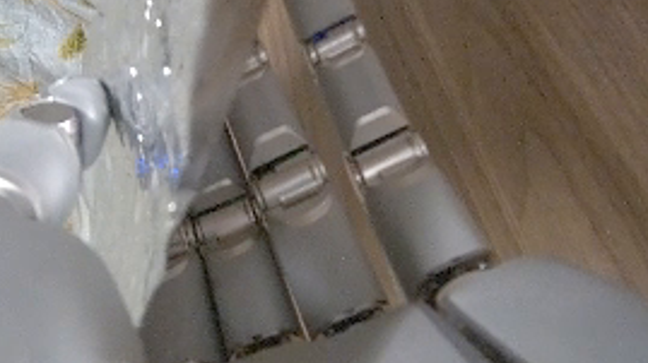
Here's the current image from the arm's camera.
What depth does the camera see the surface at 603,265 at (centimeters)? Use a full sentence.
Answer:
From where the picture was taken, the surface at 603,265 is about 25.2 cm away.
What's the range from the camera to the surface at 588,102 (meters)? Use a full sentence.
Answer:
Relative to the camera, the surface at 588,102 sits at a depth of 0.260 m.
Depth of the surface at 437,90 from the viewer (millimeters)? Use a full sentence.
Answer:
From the lens, the surface at 437,90 is about 328 mm away.
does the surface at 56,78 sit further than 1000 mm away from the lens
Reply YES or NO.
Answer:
NO
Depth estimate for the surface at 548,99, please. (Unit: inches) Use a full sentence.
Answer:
In this image, the depth of the surface at 548,99 is roughly 10.8 in.
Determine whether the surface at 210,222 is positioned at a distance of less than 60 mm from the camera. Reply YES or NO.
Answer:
NO
